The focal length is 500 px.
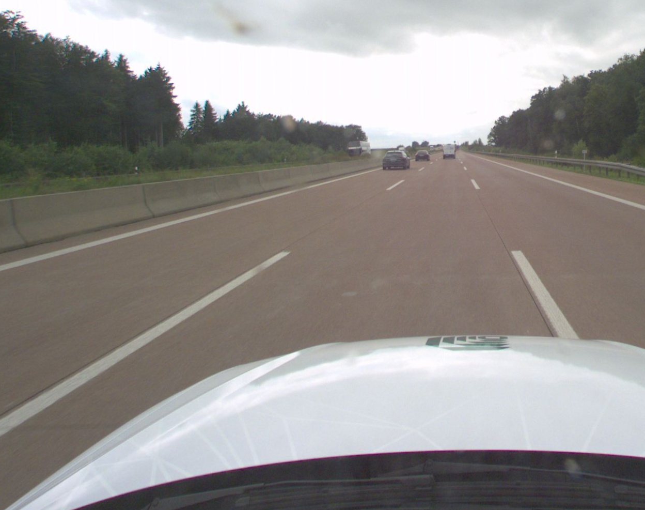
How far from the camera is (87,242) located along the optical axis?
411 inches

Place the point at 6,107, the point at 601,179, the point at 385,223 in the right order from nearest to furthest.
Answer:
the point at 385,223
the point at 601,179
the point at 6,107

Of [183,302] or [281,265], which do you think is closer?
[183,302]

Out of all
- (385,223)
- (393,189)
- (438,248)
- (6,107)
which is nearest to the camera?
(438,248)

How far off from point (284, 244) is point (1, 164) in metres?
57.9

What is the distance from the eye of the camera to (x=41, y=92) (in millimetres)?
90235

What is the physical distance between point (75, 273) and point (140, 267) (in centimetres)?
73

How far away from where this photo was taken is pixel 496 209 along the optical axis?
12065 mm

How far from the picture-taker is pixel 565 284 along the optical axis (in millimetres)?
5229

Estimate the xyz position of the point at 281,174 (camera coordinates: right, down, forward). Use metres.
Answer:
(-1.58, -3.42, 22.43)

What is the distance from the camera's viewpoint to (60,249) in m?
9.62

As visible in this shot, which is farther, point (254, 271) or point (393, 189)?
point (393, 189)

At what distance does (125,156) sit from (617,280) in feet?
249

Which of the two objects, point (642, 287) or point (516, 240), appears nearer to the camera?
point (642, 287)

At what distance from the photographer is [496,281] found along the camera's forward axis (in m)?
5.59

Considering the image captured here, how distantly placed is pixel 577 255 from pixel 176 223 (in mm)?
8670

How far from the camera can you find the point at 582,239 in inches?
299

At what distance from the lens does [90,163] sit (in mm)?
67254

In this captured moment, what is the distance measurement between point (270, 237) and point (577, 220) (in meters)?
6.05

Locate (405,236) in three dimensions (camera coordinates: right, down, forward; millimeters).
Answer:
(1482, -292, 8952)

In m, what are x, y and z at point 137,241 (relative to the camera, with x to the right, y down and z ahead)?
(-2.99, -0.33, 9.93)

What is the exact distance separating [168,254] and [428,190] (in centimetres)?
1162

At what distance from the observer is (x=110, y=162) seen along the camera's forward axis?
242 ft
